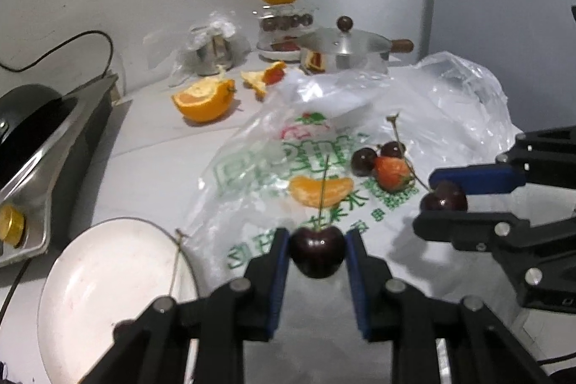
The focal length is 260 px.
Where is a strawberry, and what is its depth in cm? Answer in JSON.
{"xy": [393, 175], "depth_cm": 22.1}
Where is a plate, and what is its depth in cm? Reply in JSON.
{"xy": [106, 278], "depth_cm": 15.8}
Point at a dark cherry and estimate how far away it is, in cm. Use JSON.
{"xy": [316, 251], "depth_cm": 10.9}
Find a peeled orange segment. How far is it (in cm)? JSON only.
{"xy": [304, 188], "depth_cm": 22.4}
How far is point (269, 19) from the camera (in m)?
0.452
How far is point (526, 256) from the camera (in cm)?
7.4
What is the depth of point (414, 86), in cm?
23.1
